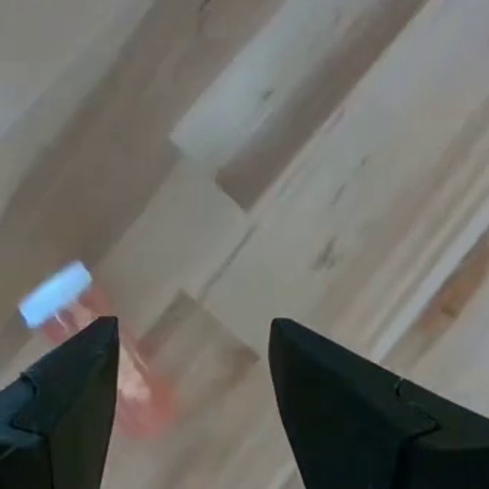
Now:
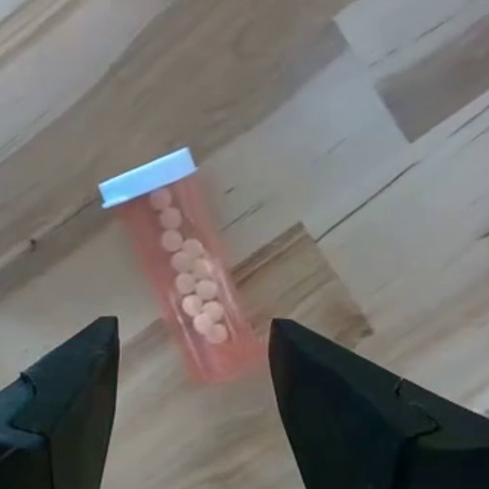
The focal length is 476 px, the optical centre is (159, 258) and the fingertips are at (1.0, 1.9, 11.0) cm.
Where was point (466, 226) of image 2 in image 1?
[303, 261]
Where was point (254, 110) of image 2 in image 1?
[124, 219]
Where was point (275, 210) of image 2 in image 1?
[161, 288]
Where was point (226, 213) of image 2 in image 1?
[123, 300]
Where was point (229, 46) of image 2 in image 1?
[93, 177]
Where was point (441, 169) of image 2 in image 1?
[273, 225]
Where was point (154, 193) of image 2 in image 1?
[65, 303]
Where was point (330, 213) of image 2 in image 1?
[202, 278]
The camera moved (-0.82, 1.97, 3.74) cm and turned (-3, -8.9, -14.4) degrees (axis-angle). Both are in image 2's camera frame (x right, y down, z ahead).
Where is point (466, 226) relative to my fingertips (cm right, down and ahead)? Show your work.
Match in image 1: (303, 261)
Lens distortion: small
Corrected for the turn = (303, 261) rotated by (3, 8.9, 14.4) degrees = (385, 283)
Disparity in x = 385 - 466 = -81 px
Pixels from centre = 385 - 159 = 226 px
Depth = (focal length * move right - pixels from centre * move ahead) / disparity = (476 * (-0.82) - 226 * 3.74) / (-81) = (-390.32 - 845.24) / (-81) = -1235.56 / (-81) = 15.3 cm
Right of the camera: about 10.0 cm
Down from the camera: about -1.1 cm
From the fingertips = (right, down, depth) - fingertips = (10.0, -1.1, 15.3) - (1.0, 1.9, 11.0) = (9.0, -3.0, 4.3) cm
Between the fingers? no
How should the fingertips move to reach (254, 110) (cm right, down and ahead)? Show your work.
Match in image 1: (124, 219)
Lens distortion: small
Corrected for the turn = (124, 219) rotated by (3, 8.9, 14.4) degrees = (211, 196)
Disparity in y = 196 - 110 = 86 px
Pixels from centre = 196 - 258 = -62 px
Depth = (focal length * move down - pixels from centre * move ahead) / disparity = (476 * 1.97 - (-62) * 3.74) / 86 = (937.72 - (-231.88)) / 86 = 1169.6 / 86 = 13.6 cm
Right of the camera = (x - centre x) * depth / focal length = (254 - 159) * 13.6 / 476 = 2.7 cm
Down from the camera = (y - centre y) * depth / focal length = (110 - 258) * 13.6 / 476 = -4.2 cm
From the fingertips = (right, down, depth) - fingertips = (2.7, -4.2, 13.6) - (1.0, 1.9, 11.0) = (1.7, -6.1, 2.6) cm
Between the fingers? no
